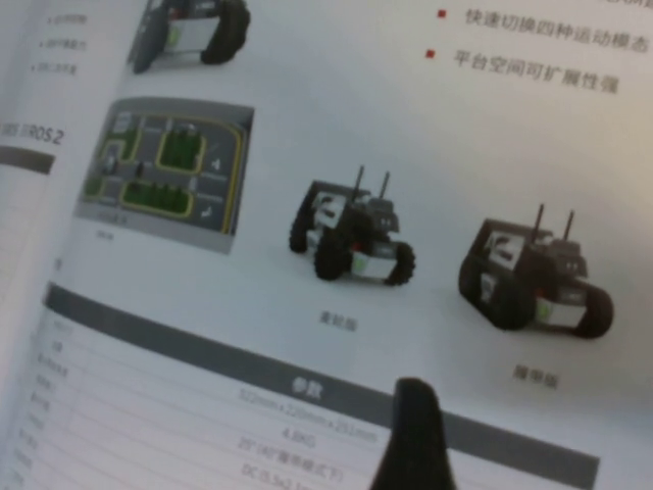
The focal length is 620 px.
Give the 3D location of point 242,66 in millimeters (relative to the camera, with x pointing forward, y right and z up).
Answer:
(175, -23, 54)

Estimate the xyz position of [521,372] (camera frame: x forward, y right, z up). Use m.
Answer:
(0.148, 0.047, -0.027)

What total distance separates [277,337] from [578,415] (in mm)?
74

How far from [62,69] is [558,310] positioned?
182 millimetres

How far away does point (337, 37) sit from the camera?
0.169m

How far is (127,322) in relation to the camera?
0.570 ft

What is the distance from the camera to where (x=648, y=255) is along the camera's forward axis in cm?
14.6

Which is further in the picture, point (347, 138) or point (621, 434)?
point (347, 138)

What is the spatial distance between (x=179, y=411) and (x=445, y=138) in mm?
100

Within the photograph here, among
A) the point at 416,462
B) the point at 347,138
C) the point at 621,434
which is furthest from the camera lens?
the point at 347,138

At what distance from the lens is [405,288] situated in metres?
0.156

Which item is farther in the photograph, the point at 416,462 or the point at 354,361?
the point at 354,361

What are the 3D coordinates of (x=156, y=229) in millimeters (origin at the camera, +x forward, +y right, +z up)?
(177, -48, 8)

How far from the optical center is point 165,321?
17.0cm

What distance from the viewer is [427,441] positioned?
0.302 ft

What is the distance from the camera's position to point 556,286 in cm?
14.8

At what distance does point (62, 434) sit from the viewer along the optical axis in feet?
0.574

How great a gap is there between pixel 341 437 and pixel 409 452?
6.6 cm

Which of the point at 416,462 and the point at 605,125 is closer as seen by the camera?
the point at 416,462

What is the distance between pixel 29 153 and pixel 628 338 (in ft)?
0.641

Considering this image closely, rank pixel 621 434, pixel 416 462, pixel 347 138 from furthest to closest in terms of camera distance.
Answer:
pixel 347 138 → pixel 621 434 → pixel 416 462

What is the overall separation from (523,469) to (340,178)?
8.4cm

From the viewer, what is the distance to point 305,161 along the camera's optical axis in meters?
0.166
